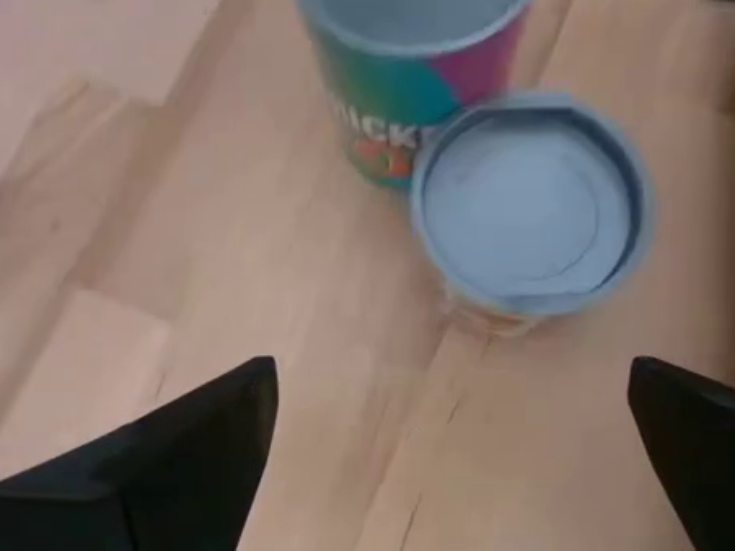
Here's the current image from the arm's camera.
> How far does the point at (608, 545) sit from the point at (20, 434) (centimetres)? No need to be exact.
About 21 cm.
> between the point at (517, 409) and the point at (121, 157) which is further from camera
The point at (121, 157).
> Which one is more in the foreground, the point at (20, 434) or the point at (636, 545)?
The point at (636, 545).
> the depth at the point at (608, 545) (centimetres)? No need to be exact.
About 17 cm.
> Estimate the camera's range to the point at (219, 268). Give it in centimetres. No need to be exact.
About 20 cm.
> is the point at (253, 467) closer than 20 cm to the camera
Reply YES or NO.
YES.
